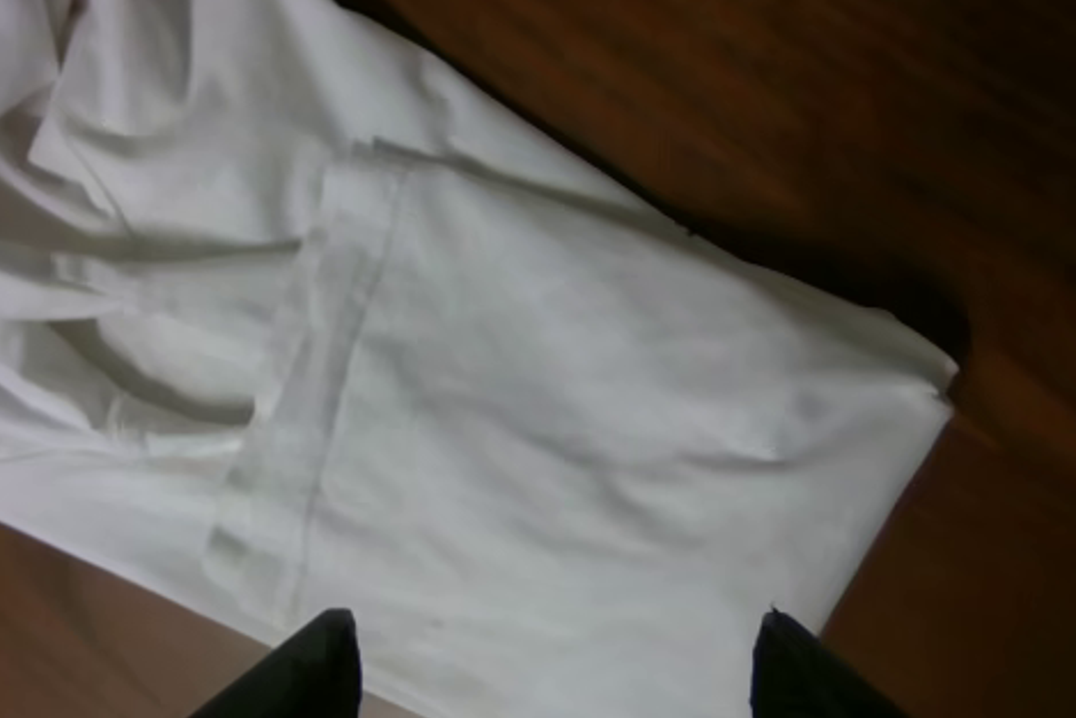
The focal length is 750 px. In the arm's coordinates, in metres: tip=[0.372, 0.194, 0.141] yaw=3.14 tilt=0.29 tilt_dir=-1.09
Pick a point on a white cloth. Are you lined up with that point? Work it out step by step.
White cloth: at (572, 457)
Where the gripper would land: (623, 427)
Error right in the picture ~ -0.016 m
Error up in the picture ~ -0.011 m
Picture right, in the arm's axes = (cos(yaw), sin(yaw)) = (cos(3.14), sin(3.14)) = (-1.000, 0.002)
Picture up, in the arm's axes = (-sin(yaw), cos(yaw)) = (-0.002, -1.000)
Move = error right * picture right + error up * picture up = -0.016 * (-1.000, 0.002) + (-0.011) * (-0.002, -1.000) = (0.016, 0.011) m
New position = tip + move = (0.372, 0.194) + (0.016, 0.011) = (0.388, 0.205) m
Distance to move = sqrt(0.016**2 + 0.011**2) = 0.019 m
Lined up (within 0.02 m)? 0.019 < 0.02, so yes
